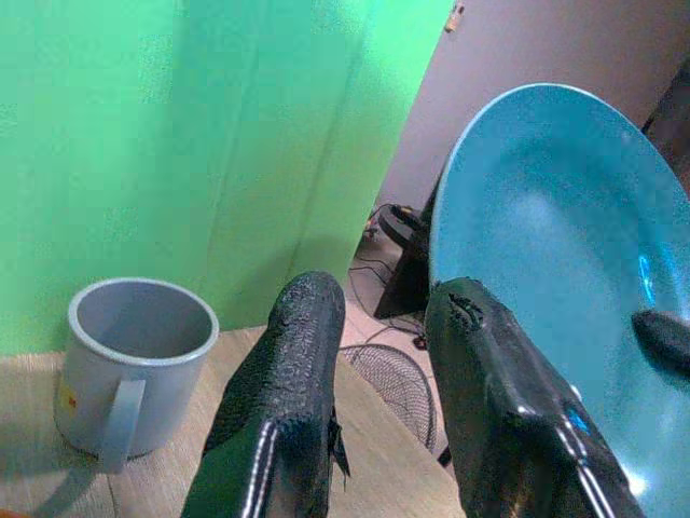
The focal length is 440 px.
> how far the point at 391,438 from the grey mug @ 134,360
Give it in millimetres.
237 millimetres
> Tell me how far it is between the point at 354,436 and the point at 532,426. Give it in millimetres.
344 millimetres
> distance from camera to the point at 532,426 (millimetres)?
59 millimetres
